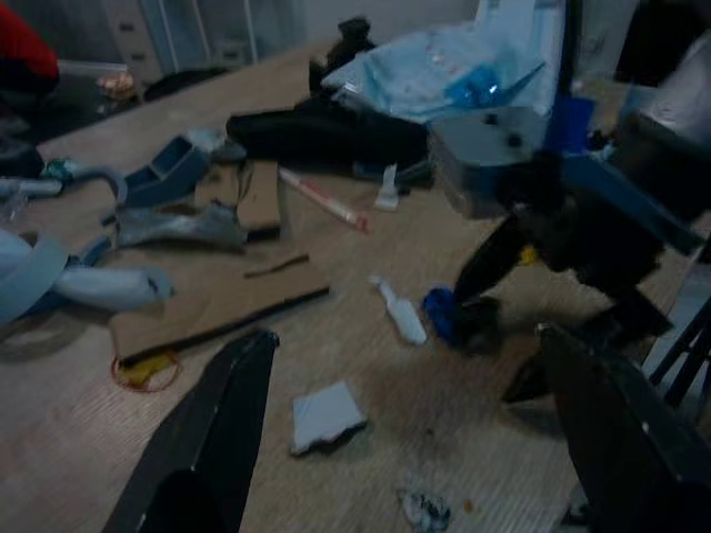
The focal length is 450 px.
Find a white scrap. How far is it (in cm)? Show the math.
Pixel: (324, 414)
Edges: (292, 432), (358, 406)
Size in the image = sqrt((358 - 292)**2 + (432 - 406)**2) = 71 px
Actual size ~ 3.8 cm
Depth = focal length * actual size / size in the image = 450 * 3.8 / 71 = 24.1 cm
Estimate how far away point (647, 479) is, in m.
0.067
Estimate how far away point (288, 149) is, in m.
0.458
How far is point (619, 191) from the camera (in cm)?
18.9
